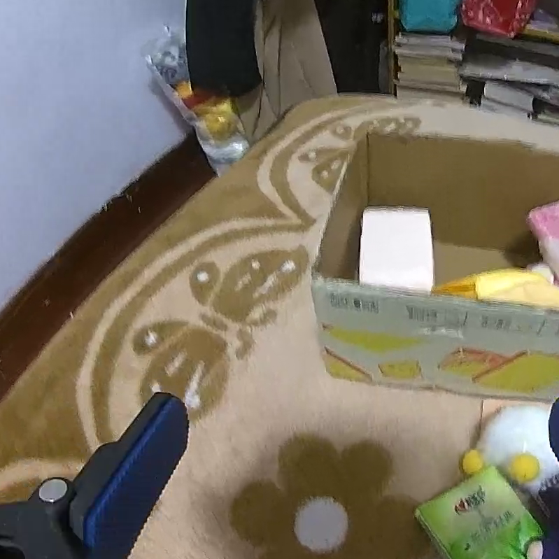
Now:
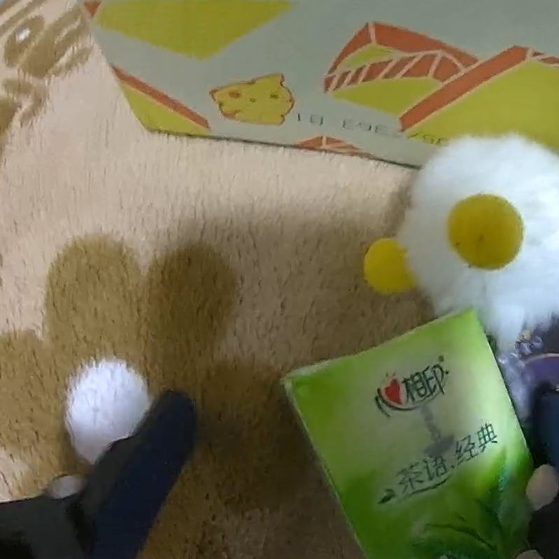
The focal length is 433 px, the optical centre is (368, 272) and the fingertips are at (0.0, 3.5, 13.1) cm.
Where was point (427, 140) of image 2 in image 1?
[484, 385]
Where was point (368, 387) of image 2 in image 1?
[451, 505]
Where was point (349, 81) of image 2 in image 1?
[449, 366]
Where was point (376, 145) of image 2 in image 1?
[460, 388]
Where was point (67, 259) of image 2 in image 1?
[291, 445]
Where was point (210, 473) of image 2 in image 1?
[381, 549]
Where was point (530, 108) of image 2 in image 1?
[533, 369]
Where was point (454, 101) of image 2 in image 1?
[497, 370]
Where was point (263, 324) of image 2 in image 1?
[406, 478]
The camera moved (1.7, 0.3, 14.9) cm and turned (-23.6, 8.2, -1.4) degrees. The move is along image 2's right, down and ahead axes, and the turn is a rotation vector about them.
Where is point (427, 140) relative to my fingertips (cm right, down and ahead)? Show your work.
Same point in image 1: (484, 385)
Lens distortion: too large to triangulate
Depth ≈ 13.7 cm
Right of the camera ≈ 1.9 cm
Down from the camera ≈ -4.4 cm
Offset = (right, down, depth) - fingertips = (1.9, -4.4, 13.7) - (0.0, 3.5, 13.1) = (1.9, -7.9, 0.6) cm
Between the fingers? no
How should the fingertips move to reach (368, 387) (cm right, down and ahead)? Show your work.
Same point in image 1: (451, 505)
Lens distortion: too large to triangulate
Depth ≈ 9.8 cm
Right of the camera = (x - centre x) * depth / focal length = (368 - 368) * 9.8 / 433 = 0.0 cm
Down from the camera = (y - centre y) * depth / focal length = (387 - 272) * 9.8 / 433 = 2.6 cm
Offset = (right, down, depth) - fingertips = (0.0, 2.6, 9.8) - (0.0, 3.5, 13.1) = (0.0, -0.9, -3.3) cm
Between the fingers? maybe
